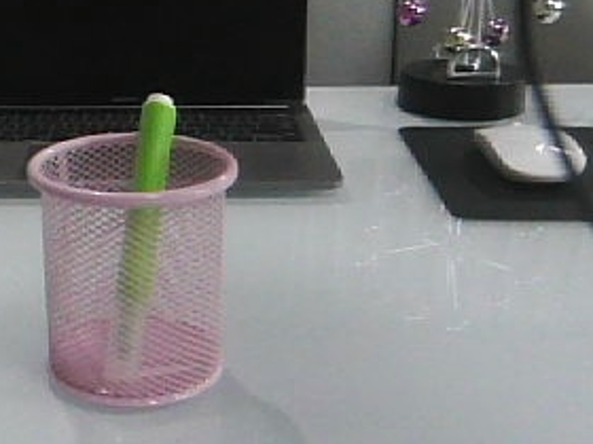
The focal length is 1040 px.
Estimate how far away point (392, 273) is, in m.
0.577
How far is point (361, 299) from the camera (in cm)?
54.7
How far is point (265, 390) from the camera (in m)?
0.465
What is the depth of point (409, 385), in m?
0.468
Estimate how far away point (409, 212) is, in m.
0.667
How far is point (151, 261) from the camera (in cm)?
42.3
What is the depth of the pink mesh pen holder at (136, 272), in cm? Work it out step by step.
Actual span ≈ 12.4 cm
Edge pixels: (136, 134), (136, 409)
Span in the image = 409 - 134 = 275 px
Depth = focal length · actual span / span in the image = 1040 · 12.4 / 275 = 46.9 cm
